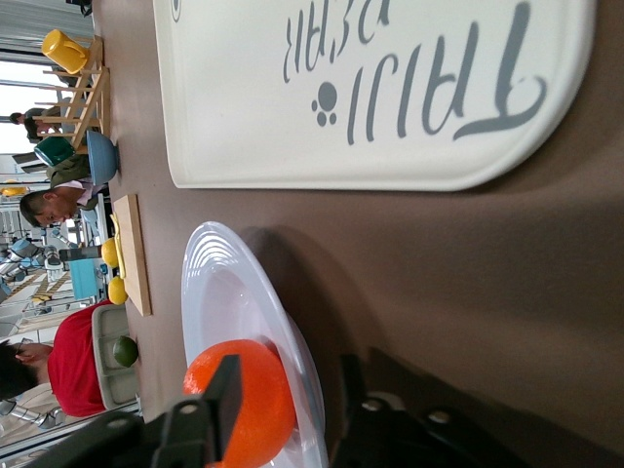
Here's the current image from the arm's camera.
- How much distance lies between the plate at x=216, y=284 and the point at x=349, y=391, point to point?
- 16.6 centimeters.
- Which is the more distant of the plate at x=216, y=284 and the point at x=256, y=425?
- The plate at x=216, y=284.
- Determine whether the point at x=440, y=250 is positioned at a distance of less than 22 centimeters from the camera. Reply YES or NO.
- YES.
- I'd like the distance from the camera to the point at x=416, y=128.
- 12.8 centimeters.
- In this picture, how far from the camera is the point at x=219, y=83?
- 27.3 centimeters.
- Give me the depth of the point at x=349, y=391.
- 12.7 centimeters.
- Work out how far the point at x=531, y=226 is from the camera's viewpoint.
- 10.2 centimeters.
